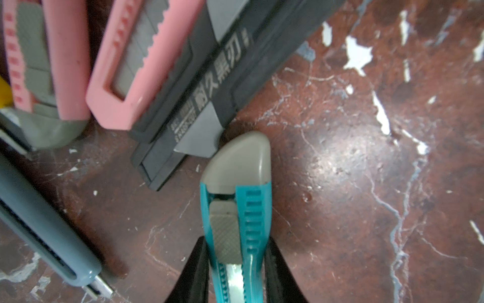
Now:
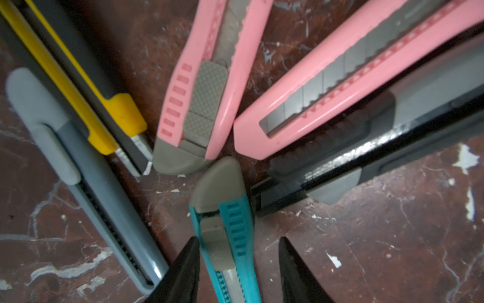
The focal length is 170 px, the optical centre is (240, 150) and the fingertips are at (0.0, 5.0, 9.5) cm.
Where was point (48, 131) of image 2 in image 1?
out of view
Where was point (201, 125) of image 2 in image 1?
[40, 80]
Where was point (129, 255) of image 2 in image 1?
[47, 246]
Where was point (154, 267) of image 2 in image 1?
[77, 256]
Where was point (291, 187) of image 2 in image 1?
[167, 146]
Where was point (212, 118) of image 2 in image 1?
[46, 69]
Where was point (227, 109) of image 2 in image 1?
[58, 53]
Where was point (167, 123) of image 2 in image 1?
[15, 88]
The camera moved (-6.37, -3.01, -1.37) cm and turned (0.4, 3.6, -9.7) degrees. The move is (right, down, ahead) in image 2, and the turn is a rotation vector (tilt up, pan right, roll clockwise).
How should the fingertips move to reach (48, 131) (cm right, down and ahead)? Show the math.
Same point in image 1: out of view, so can't triangulate
Estimated depth ≈ 8.9 cm
Right of the camera = (x - centre x) * depth / focal length = (48 - 240) * 8.9 / 170 = -10.1 cm
Down from the camera = (y - centre y) * depth / focal length = (131 - 150) * 8.9 / 170 = -1.0 cm
Offset = (right, down, depth) - fingertips = (-10.1, -1.0, 8.9) - (0.0, 5.0, 9.5) = (-10.1, -6.0, -0.6) cm
Between the fingers? no
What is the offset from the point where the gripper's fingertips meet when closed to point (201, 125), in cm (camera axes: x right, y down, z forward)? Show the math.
Same point in image 1: (40, 80)
Lens distortion: small
Without the rotation = (40, 80) rotated by (-0.4, -3.6, 9.7) degrees = (30, 40)
Parallax in x = 30 - 201 = -171 px
Pixels from centre = 30 - 240 = -210 px
Depth = (focal length * move right - pixels from centre * move ahead) / parallax = (170 * (-6.37) - (-210) * (-1.37)) / (-171) = (-1082.9 - 287.7) / (-171) = -1370.6 / (-171) = 8.0 cm
Right of the camera = (x - centre x) * depth / focal length = (201 - 240) * 8.0 / 170 = -1.8 cm
Down from the camera = (y - centre y) * depth / focal length = (125 - 150) * 8.0 / 170 = -1.2 cm
Offset = (right, down, depth) - fingertips = (-1.8, -1.2, 8.0) - (0.0, 5.0, 9.5) = (-1.8, -6.2, -1.5) cm
Between the fingers? no
